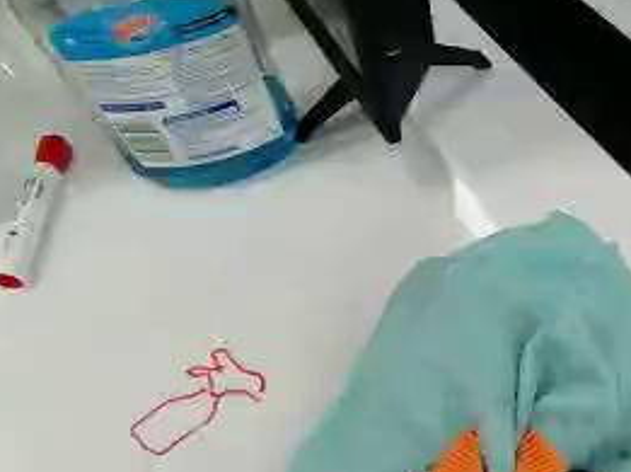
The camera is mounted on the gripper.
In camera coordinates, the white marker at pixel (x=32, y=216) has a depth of 0.446 meters.
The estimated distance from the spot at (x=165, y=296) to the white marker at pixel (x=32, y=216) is 0.110 meters.
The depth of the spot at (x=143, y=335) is 0.377 meters.
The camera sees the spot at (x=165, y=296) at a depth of 0.392 meters.
